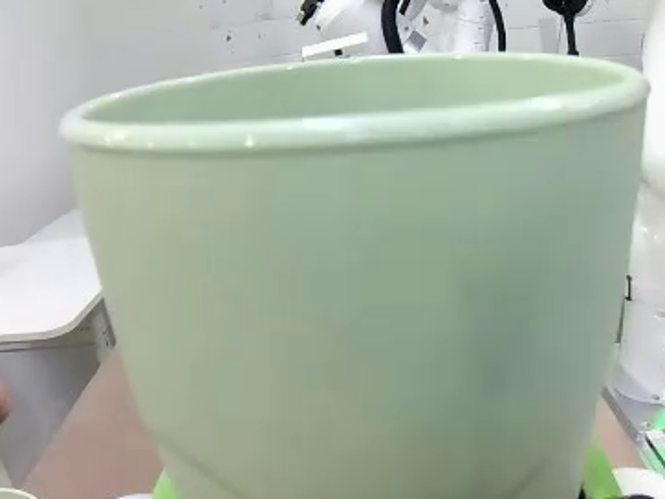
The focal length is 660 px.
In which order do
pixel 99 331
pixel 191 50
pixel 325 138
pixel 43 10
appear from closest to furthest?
pixel 325 138
pixel 99 331
pixel 43 10
pixel 191 50

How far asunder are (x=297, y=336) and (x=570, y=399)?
37 mm

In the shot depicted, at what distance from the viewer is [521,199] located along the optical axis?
0.204 ft

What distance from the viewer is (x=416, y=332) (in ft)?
0.216

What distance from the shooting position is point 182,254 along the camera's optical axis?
0.066 metres

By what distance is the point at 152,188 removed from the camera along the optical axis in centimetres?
6.4

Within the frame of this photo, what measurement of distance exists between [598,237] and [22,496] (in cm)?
36.9

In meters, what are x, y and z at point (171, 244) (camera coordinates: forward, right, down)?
(0.066, -0.016, 0.000)

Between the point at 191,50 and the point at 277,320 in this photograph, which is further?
the point at 191,50

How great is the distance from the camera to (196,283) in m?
0.067

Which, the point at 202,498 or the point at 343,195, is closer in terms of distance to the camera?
the point at 343,195

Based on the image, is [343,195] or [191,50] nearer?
[343,195]

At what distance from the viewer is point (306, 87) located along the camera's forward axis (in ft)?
0.383

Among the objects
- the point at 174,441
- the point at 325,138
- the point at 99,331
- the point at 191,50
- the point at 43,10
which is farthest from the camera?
the point at 191,50

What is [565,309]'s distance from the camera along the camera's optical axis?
0.071 m

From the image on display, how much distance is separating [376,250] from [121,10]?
3.714m

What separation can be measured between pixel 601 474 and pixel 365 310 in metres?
0.073

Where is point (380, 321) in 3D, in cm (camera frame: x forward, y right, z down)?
(6.5, 0.5, 0.7)

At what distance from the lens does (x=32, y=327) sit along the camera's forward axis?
106.4cm

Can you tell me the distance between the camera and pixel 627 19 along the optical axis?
3.071 m

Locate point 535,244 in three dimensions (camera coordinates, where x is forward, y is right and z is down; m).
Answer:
(0.065, 0.021, 0.000)

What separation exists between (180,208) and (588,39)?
11.379ft
